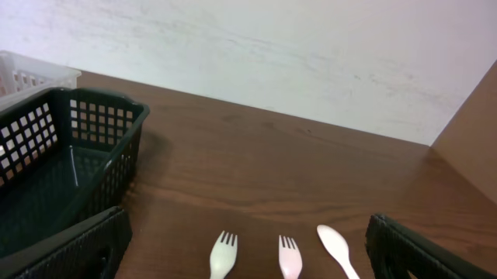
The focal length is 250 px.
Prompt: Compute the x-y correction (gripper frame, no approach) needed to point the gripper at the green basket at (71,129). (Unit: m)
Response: The gripper should go 0.24 m to the left and 0.06 m down.

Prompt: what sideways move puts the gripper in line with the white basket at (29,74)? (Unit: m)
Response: About 0.31 m to the left, I think.

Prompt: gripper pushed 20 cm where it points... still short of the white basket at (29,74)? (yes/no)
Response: yes

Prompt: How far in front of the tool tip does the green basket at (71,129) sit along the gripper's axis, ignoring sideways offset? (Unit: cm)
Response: 24 cm in the pointing direction.

